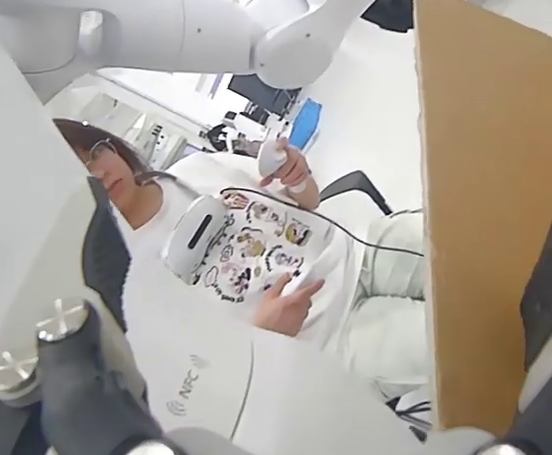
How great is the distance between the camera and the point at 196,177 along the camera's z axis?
1055 mm

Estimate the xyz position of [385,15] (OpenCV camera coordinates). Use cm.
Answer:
(60.9, -124.0, 256.8)

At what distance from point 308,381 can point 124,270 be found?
0.933 ft

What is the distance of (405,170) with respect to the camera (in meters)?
2.406

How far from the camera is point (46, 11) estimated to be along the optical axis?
424 millimetres

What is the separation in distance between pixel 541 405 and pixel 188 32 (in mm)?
498

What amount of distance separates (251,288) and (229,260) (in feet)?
0.250

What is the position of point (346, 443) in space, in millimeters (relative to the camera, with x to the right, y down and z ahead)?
(49, 151, 352)

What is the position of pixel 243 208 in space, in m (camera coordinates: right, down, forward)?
(-0.074, -0.044, 1.032)

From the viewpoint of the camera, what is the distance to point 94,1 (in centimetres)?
43.5

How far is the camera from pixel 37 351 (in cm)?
8.9

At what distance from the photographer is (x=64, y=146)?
335 mm

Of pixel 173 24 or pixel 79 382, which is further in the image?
pixel 173 24

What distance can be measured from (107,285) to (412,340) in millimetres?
802

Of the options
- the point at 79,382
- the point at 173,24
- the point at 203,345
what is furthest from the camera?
the point at 173,24

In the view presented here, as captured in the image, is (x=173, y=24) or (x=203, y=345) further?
(x=173, y=24)

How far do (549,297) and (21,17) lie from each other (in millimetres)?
478

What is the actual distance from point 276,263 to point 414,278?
27.5cm

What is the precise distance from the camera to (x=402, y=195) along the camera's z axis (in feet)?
7.716

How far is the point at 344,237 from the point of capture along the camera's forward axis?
1.007 m

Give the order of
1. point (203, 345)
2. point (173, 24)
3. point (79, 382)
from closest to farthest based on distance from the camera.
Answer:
point (79, 382), point (203, 345), point (173, 24)

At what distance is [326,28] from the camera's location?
51.6cm
